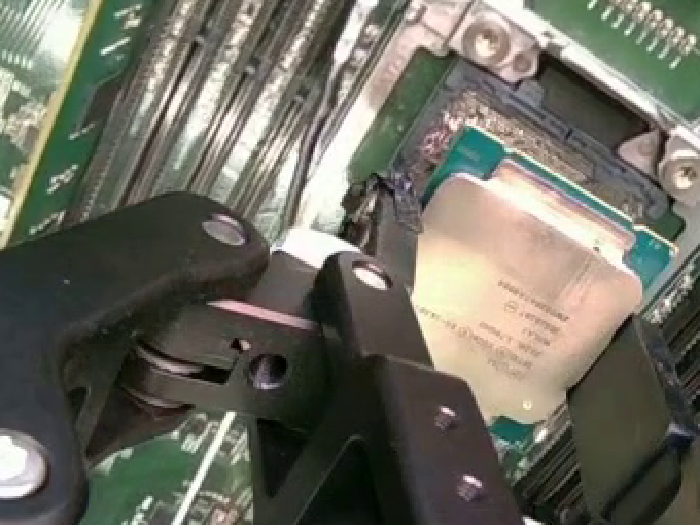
If you measured straight from the point at (171, 458) to the open socket at (503, 116) with a ruler, what would you get? I need it in centimetres. Answer in JSON. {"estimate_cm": 11.9}
Say the depth of the cpu at (523, 301). I need it in centimetres. Answer in JSON. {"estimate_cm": 15.0}
Camera distance of the open socket at (503, 116)? I need it in centimetres. Answer in JSON. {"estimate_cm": 15.9}
Estimate the depth separation of the point at (696, 227) relative to the point at (470, 396). I need it in centimetres. Answer in JSON. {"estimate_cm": 7.2}
Say whether the point at (171, 458) sits closer to the lens than the point at (130, 313) does. Answer in JSON. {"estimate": false}
